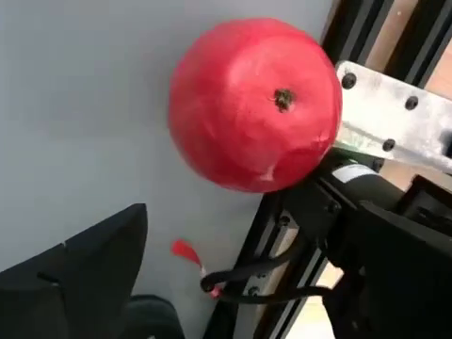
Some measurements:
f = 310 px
the red apple vertical misalignment, end effector frame = 3.7 centimeters up.
